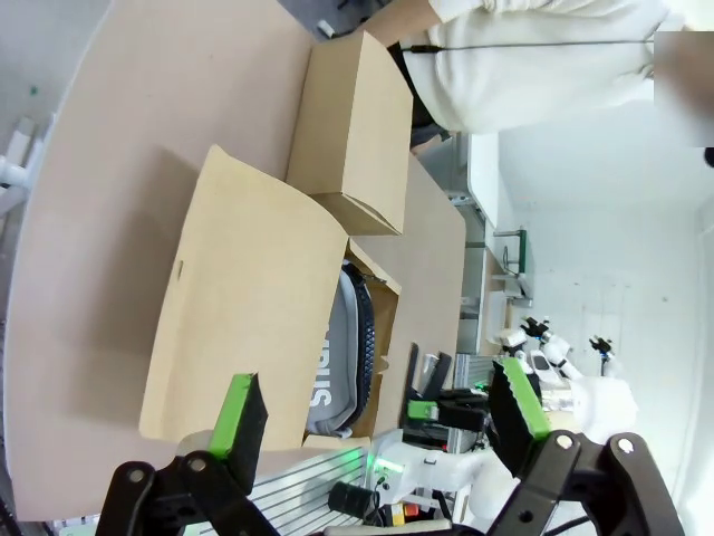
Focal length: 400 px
Query: From the camera's point of view, which is nearer: the surface at column 597, row 262 or the pencil case @ column 345, row 356?
Result: pencil case @ column 345, row 356
Query: If I'm looking through this camera, how far away is the surface at column 528, row 191, in centimetres? Leave out the unit.
Result: 337.1
Query: Which one is more distant from the lens: the surface at column 656, row 194 or the closed box @ column 357, row 123?
Result: surface at column 656, row 194
Query: I need the actual distance from the pencil case @ column 345, row 356 to the surface at column 530, row 423, not the on-screen one. Answer in centimetres. Leave out the unit.
Result: 39.7
Query: How far is the closed box @ column 357, row 123 located from the surface at column 597, row 262, in centimetres? Leave out the unit.
Result: 339.3
Query: how far between the surface at column 273, row 256 and the surface at column 264, row 385
Answer in centimetres. Leave out the unit.
Result: 11.6
